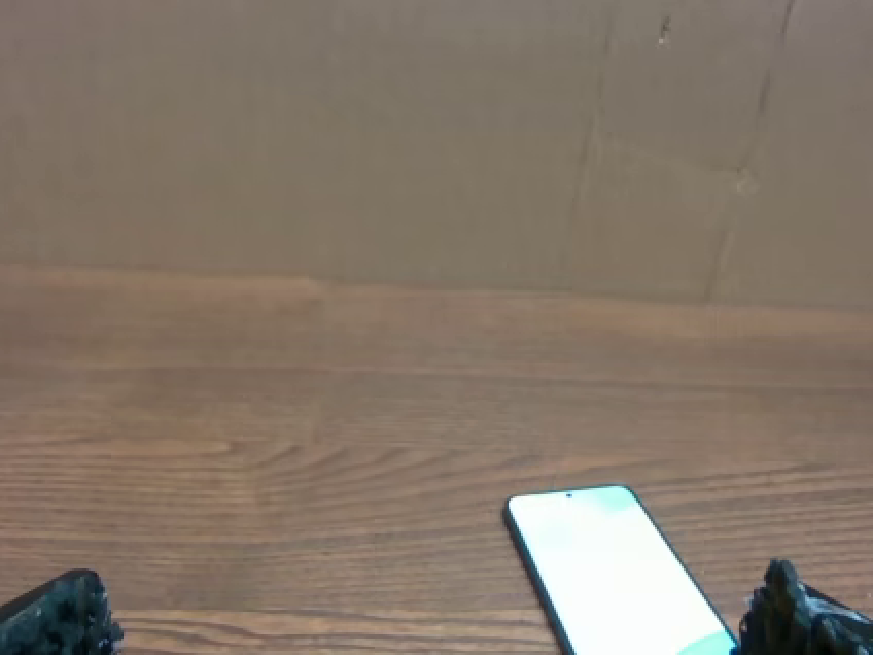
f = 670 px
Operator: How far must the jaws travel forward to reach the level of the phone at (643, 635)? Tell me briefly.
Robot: Still 14.5 centimeters.
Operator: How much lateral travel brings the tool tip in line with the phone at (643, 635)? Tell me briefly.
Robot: Best guess: 9.0 centimeters right.
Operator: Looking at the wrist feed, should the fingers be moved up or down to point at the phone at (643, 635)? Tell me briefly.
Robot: Should be down.
